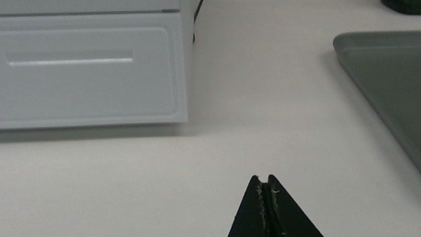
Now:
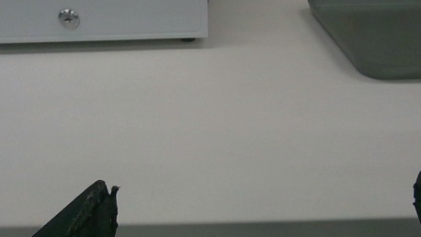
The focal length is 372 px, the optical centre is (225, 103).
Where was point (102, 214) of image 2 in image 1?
on the gripper
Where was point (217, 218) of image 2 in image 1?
out of view
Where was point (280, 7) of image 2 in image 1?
[294, 49]
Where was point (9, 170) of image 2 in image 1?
out of view
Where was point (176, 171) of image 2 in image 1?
out of view
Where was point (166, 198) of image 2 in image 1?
out of view
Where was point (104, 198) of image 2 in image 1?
on the gripper
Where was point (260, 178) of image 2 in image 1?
out of view
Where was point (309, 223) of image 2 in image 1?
out of view
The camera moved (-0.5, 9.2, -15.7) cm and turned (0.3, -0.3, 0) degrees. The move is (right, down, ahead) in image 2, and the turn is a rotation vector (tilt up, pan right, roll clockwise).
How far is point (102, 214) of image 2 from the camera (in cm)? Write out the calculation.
Match in image 1: it moves with the camera, so can't triangulate
Estimated depth: about 9.2 cm
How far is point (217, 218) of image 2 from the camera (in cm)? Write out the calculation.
Match in image 1: out of view, so can't triangulate
Estimated depth: about 22.0 cm
